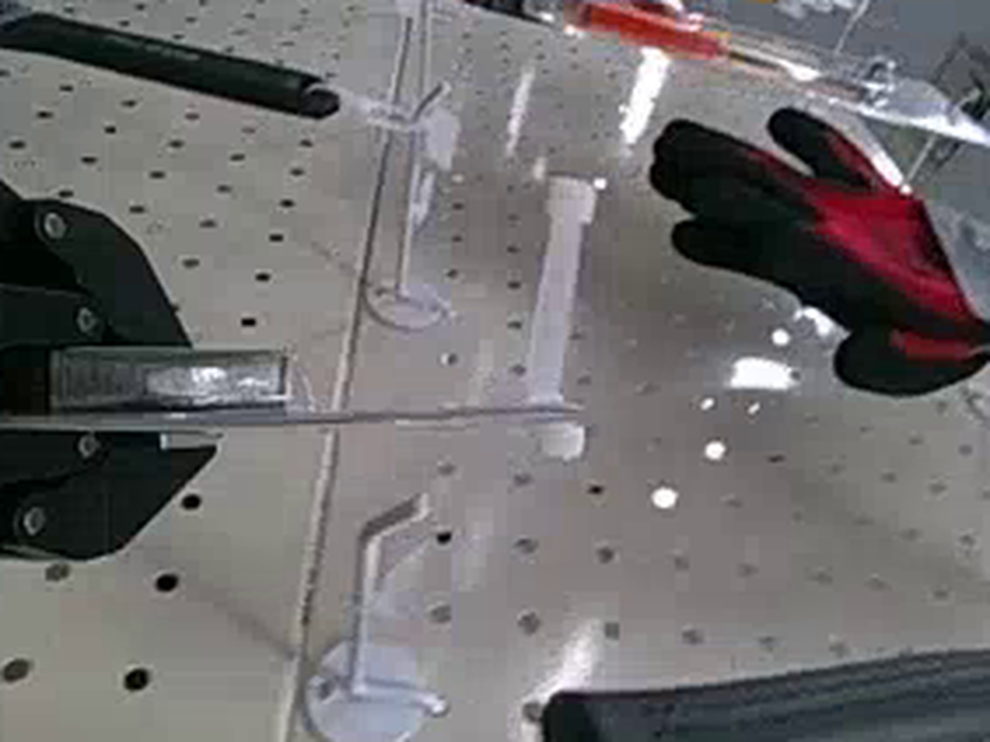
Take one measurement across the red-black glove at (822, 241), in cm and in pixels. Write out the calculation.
Real span: about 16.1 cm
Edges: (679, 127), (977, 365)
Span in pixels = sqrt((977 - 679)^2 + (365 - 127)^2) = 381 px
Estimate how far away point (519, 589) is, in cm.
25.2
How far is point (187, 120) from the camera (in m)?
0.38
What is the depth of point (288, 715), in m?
0.20
